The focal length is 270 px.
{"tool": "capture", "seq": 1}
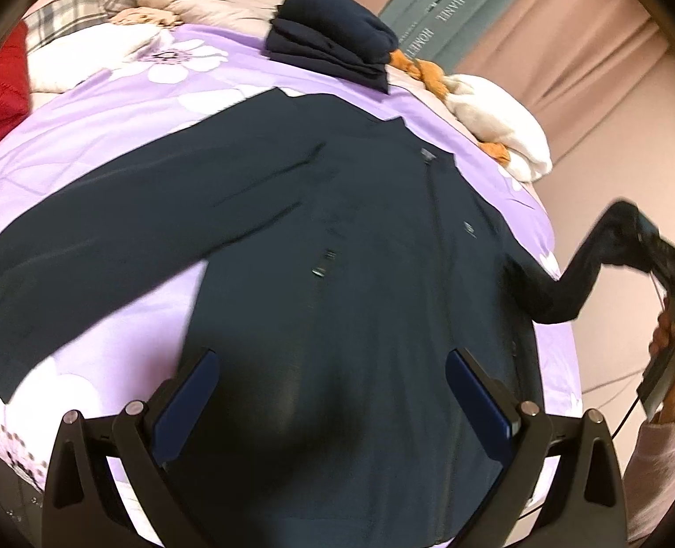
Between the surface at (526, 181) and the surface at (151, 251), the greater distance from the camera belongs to the surface at (526, 181).
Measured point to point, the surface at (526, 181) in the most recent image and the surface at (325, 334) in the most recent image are 95.2 cm apart.
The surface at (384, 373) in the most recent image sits 21.3 cm from the camera.
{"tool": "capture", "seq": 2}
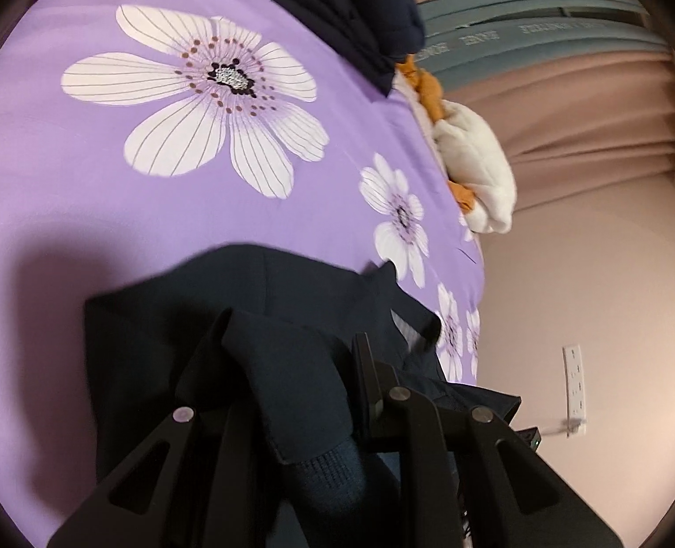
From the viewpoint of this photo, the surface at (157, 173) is 11.7 cm away.
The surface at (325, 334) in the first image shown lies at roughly 20.6 cm from the camera.
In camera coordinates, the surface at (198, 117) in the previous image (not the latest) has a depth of 25.9 cm.
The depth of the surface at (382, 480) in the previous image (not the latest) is 16.4 cm.
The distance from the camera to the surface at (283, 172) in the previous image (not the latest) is 24.8 cm.
